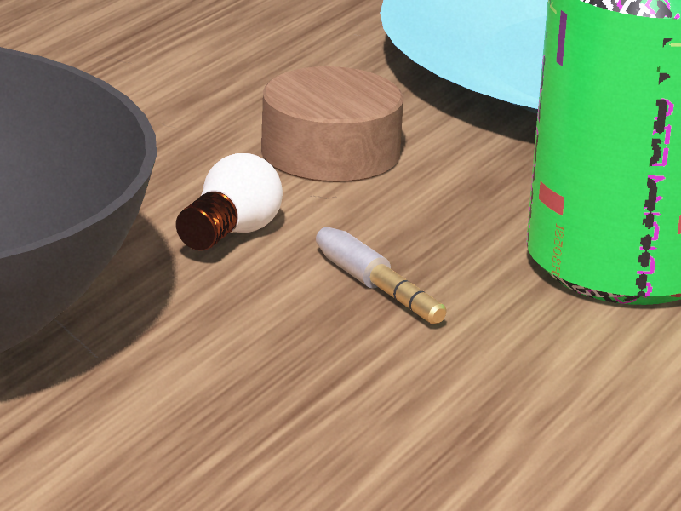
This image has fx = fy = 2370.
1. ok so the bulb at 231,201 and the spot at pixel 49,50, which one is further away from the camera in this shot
the spot at pixel 49,50
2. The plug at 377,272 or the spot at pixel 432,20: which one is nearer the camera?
the plug at 377,272
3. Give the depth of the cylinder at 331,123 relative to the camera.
29.1 in
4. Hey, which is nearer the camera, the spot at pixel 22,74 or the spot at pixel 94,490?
the spot at pixel 94,490
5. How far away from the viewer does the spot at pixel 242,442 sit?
23.9 in
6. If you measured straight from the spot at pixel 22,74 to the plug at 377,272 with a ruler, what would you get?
4.7 in
